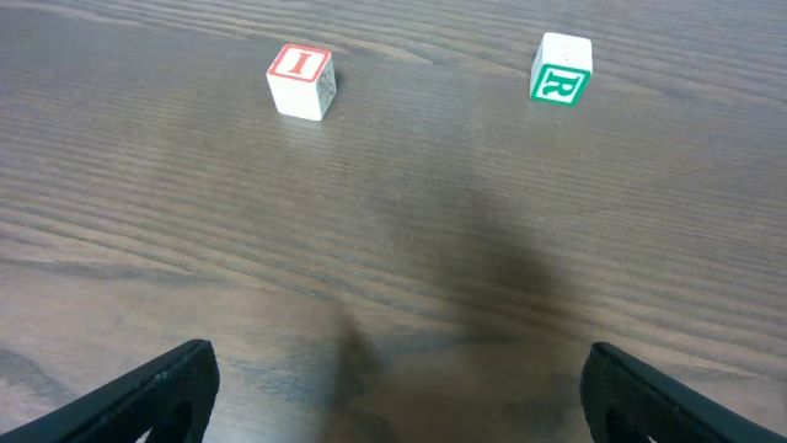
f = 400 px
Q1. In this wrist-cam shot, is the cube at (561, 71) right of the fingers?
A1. yes

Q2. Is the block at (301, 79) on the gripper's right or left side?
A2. left

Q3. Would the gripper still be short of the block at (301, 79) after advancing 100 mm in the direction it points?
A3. yes

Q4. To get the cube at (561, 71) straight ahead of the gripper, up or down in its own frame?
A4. up

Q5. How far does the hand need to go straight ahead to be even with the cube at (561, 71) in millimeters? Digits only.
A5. 186

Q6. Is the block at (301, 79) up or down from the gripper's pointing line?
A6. up

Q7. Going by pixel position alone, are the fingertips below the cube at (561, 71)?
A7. yes

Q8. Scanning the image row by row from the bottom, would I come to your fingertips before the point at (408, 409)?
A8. no

